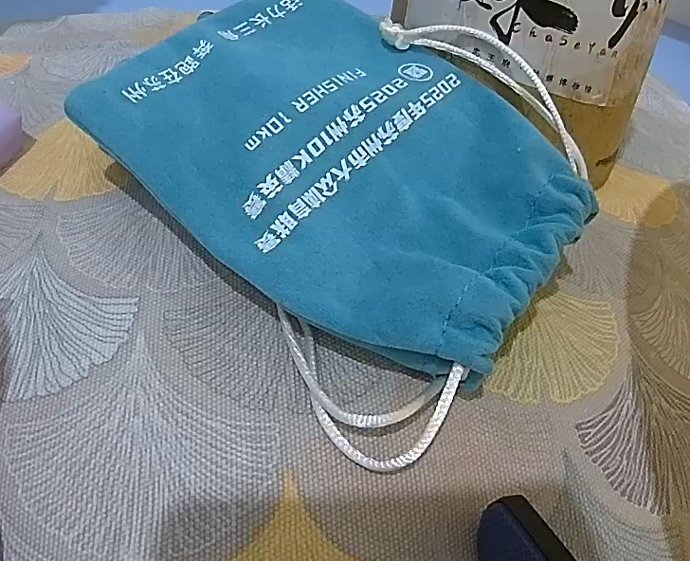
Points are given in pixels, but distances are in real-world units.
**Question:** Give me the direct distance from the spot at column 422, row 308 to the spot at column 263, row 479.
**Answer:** 0.049 meters

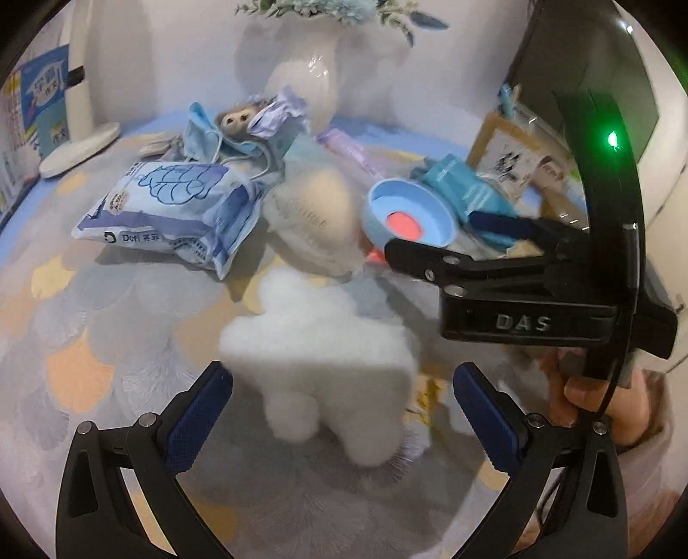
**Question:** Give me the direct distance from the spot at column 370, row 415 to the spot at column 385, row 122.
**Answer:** 0.512 meters

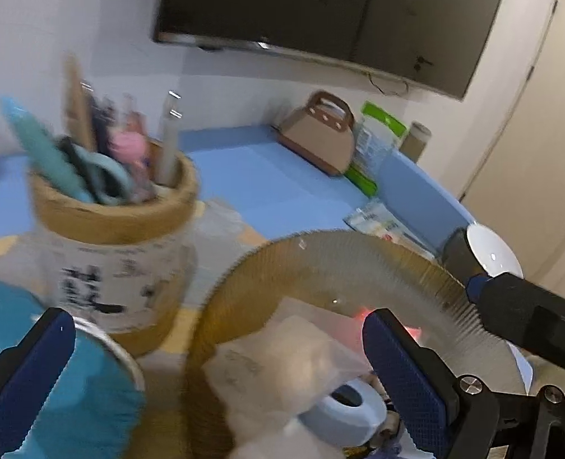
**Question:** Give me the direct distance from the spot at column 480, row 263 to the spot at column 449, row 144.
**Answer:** 1.357 meters

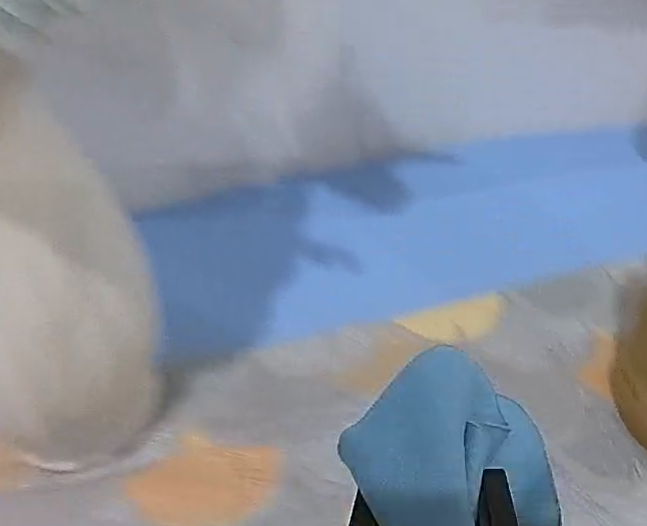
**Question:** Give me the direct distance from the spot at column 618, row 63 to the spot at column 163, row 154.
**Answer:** 0.339 meters

